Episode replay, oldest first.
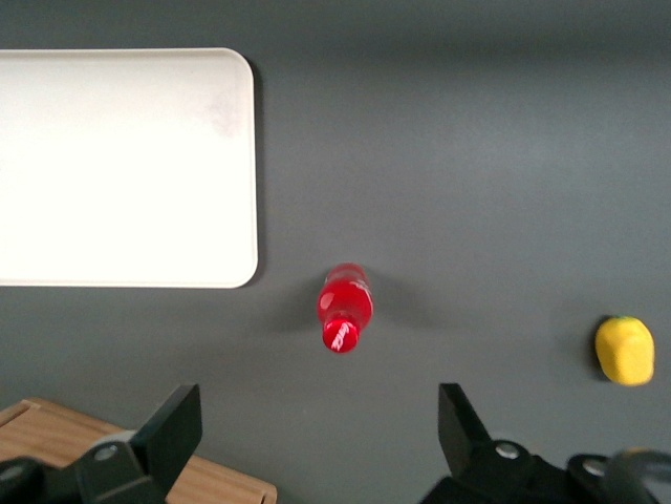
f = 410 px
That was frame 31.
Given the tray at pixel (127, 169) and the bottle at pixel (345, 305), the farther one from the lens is the tray.
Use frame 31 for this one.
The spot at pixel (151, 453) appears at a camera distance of 10.6 cm.
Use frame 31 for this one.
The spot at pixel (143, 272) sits 48.0 cm from the camera.
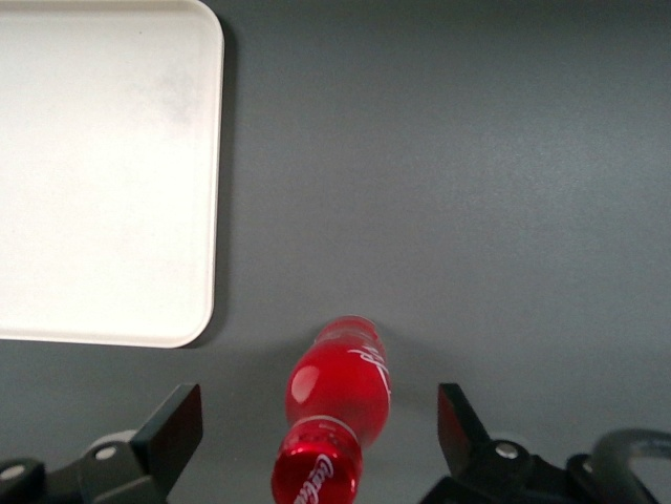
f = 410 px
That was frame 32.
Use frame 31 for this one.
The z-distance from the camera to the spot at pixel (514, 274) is 47.0 cm.
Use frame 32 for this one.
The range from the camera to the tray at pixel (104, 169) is 31.7 cm.
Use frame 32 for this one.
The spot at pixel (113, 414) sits 31.3 cm from the camera.
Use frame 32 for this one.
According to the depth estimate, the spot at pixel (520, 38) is 29.9 cm from the camera.
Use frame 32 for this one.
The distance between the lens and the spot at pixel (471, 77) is 30.1 cm.
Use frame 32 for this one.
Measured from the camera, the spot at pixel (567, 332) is 29.3 cm away.
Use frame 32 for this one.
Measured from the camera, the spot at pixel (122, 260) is 31.4 cm away.
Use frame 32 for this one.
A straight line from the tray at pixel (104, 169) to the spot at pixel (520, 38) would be 33.5 cm long.
